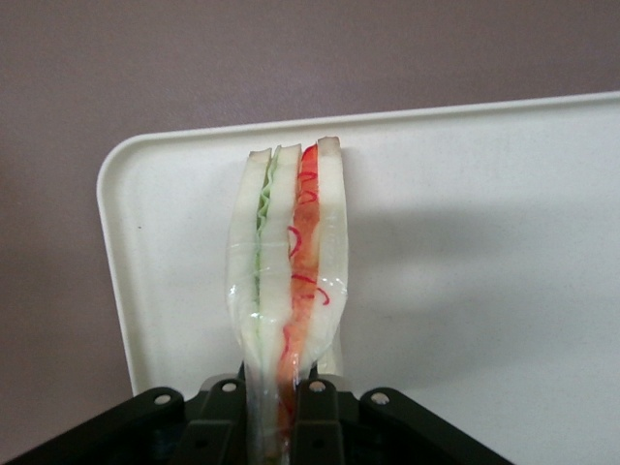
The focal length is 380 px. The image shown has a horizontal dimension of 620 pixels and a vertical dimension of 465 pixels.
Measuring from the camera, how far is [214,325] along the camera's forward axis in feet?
0.776

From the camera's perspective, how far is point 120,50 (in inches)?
8.38

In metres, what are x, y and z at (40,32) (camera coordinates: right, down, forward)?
(-0.155, -0.117, 0.213)

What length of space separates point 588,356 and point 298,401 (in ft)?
0.699

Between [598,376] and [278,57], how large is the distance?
272mm

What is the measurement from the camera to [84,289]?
0.239 metres

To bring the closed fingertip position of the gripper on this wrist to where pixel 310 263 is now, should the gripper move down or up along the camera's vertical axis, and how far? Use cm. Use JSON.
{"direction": "up", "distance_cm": 4.2}

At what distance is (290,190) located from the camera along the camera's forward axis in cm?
17.6

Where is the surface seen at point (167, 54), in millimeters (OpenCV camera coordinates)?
(-82, -104, 212)

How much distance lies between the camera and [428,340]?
233 millimetres

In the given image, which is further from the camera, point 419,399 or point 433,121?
point 419,399

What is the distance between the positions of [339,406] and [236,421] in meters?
0.032

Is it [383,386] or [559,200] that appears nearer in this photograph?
[559,200]

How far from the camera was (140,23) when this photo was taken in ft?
0.688

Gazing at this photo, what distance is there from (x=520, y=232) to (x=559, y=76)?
0.087 m

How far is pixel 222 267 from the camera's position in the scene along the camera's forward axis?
0.754 ft

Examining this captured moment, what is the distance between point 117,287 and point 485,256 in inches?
8.67

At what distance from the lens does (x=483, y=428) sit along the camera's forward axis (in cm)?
24.2

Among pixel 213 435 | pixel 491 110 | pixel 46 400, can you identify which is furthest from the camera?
pixel 46 400

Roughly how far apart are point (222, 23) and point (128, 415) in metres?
0.198

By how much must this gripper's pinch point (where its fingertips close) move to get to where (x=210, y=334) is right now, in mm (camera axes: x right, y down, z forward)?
(-52, 9, 74)

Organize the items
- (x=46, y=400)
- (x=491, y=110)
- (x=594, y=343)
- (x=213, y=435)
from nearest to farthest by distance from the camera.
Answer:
1. (x=213, y=435)
2. (x=491, y=110)
3. (x=594, y=343)
4. (x=46, y=400)

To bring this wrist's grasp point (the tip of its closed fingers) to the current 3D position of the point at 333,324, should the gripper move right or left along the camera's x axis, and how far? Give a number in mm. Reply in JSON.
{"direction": "right", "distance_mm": 20}

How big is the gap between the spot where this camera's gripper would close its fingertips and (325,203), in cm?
7.0

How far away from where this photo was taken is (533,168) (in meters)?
0.212

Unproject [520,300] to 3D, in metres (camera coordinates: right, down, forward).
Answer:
(0.126, 0.038, 0.226)

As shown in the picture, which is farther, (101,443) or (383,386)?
(383,386)
